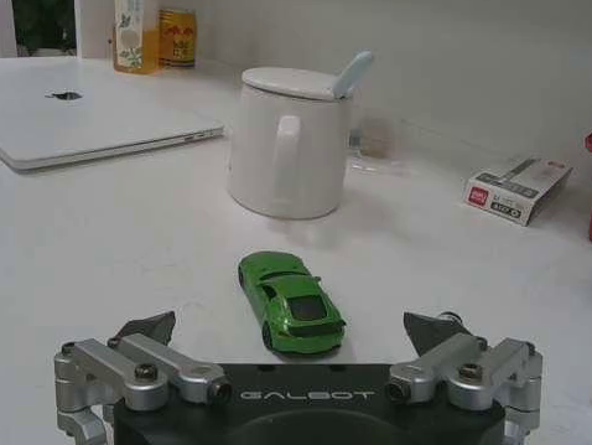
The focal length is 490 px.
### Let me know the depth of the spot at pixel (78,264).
Around 27.2 centimetres.

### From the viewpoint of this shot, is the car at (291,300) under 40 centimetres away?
Yep.

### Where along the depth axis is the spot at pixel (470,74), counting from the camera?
Around 58.6 centimetres.

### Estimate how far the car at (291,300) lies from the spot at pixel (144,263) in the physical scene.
Around 10.2 centimetres.

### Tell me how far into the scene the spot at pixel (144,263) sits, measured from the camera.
Around 28.5 centimetres.

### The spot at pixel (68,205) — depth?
Around 33.0 centimetres.

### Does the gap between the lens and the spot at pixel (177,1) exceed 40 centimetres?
Yep.

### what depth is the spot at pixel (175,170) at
Around 41.1 centimetres.

